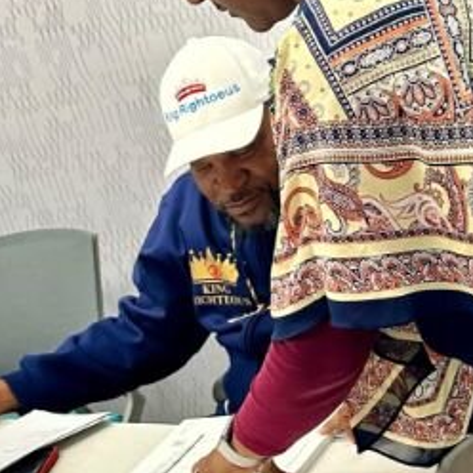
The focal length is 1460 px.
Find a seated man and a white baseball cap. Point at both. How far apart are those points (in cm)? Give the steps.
Seated man: at (216, 283), depth ≈ 201.0 cm
White baseball cap: at (212, 98), depth ≈ 182.5 cm
Gap in the image plane ≈ 24.7 cm
Depth gap = 201.0 − 182.5 = 18.5 cm
Total distance = √(gap in the image plane² + depth gap²) = √(24.7² + 18.5²) = 30.9 cm
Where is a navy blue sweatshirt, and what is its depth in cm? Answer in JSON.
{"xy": [166, 311], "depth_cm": 207.0}
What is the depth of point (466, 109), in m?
1.300
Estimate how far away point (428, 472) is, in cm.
160.4
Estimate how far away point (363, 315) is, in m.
1.302
